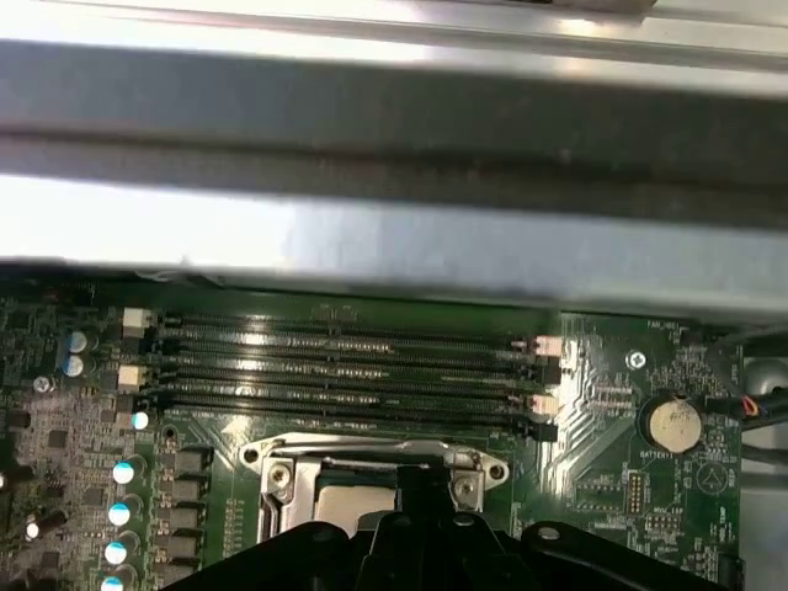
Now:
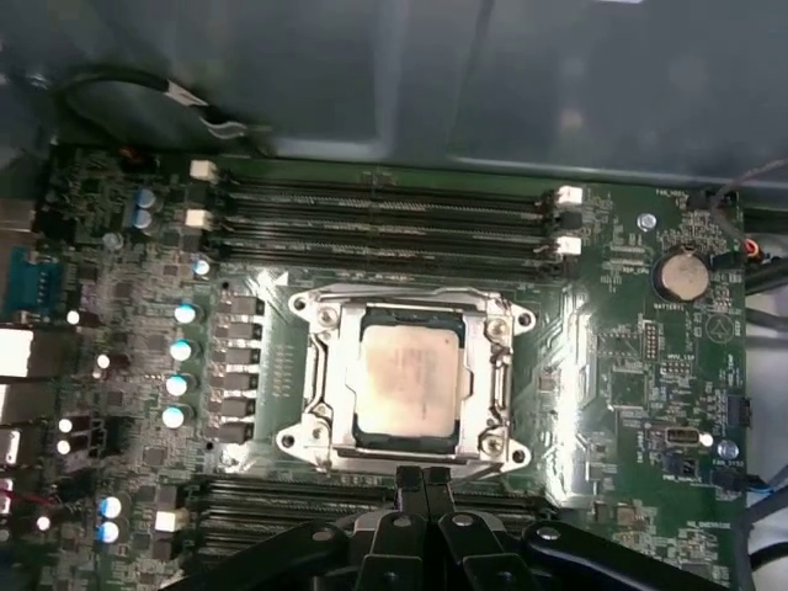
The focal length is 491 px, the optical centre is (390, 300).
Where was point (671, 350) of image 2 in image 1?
[658, 503]
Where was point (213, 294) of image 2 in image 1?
[157, 444]
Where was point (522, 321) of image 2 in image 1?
[494, 474]
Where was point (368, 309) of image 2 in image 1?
[324, 465]
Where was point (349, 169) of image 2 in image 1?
[304, 301]
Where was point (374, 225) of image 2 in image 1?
[332, 367]
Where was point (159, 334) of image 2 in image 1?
[98, 487]
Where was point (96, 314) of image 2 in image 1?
[28, 466]
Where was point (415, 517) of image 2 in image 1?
on the gripper
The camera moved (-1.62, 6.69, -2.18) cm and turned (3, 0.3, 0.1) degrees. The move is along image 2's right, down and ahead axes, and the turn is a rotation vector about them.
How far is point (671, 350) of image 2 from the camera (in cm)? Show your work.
In image 1: (658, 503)
Lens distortion: small
Corrected for the turn = (658, 503) rotated by (-3, -0.3, -0.1) degrees = (661, 533)
Disparity in y = 533 - 350 = 183 px
Pixels from centre = 533 - 300 = 233 px
Depth = (focal length * move down - pixels from centre * move ahead) / disparity = (491 * 6.69 - 233 * (-2.18)) / 183 = (3284.79 - (-507.94)) / 183 = 3792.73 / 183 = 20.7 cm
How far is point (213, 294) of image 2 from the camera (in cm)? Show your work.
In image 1: (157, 444)
Lens distortion: small
Corrected for the turn = (157, 444) rotated by (-3, -0.3, -0.1) degrees = (150, 473)
Disparity in y = 473 - 294 = 179 px
Pixels from centre = 473 - 300 = 173 px
Depth = (focal length * move down - pixels from centre * move ahead) / disparity = (491 * 6.69 - 173 * (-2.18)) / 179 = (3284.79 - (-377.14)) / 179 = 3661.93 / 179 = 20.5 cm
